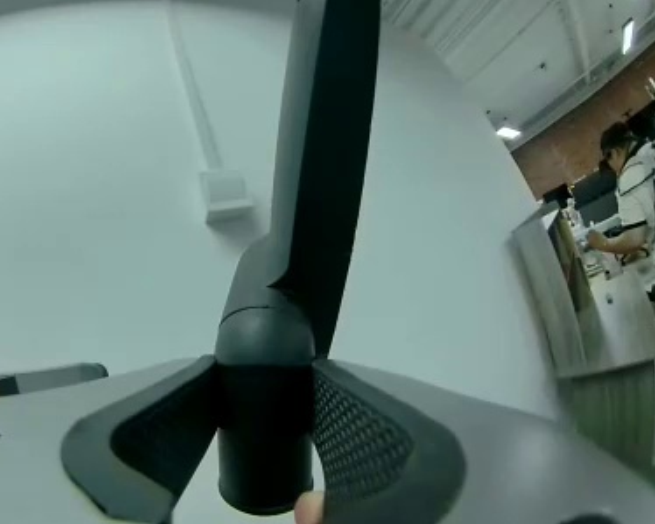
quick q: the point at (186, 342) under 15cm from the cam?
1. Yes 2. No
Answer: 2
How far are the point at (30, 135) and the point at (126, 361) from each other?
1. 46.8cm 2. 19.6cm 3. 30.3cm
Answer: 1
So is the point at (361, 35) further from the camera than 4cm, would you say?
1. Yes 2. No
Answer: 1
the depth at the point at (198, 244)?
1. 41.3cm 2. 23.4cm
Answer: 1
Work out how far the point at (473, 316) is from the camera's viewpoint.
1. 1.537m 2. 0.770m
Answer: 2
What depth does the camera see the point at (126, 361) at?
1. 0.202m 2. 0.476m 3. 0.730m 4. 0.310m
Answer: 4
